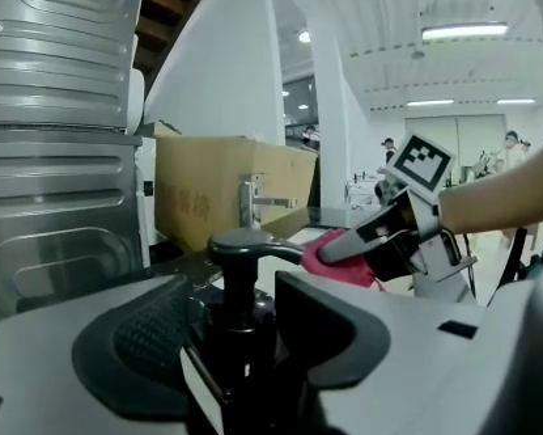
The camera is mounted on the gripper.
Operator: Could you figure out which of the black soap dispenser at column 242, row 338 and pixel column 59, row 106 is farther away?
Robot: Pixel column 59, row 106 is further.
Operator: Could you figure out which of pixel column 68, row 144 and pixel column 87, row 258 is farther away?
Robot: Pixel column 87, row 258 is further.
Operator: Could you figure out which of pixel column 67, row 224 and pixel column 162, row 74 is farther away?
Robot: Pixel column 162, row 74 is further.
Operator: Could you figure out which of pixel column 173, row 197 and pixel column 223, row 155 is farther away?
Robot: Pixel column 173, row 197 is further.
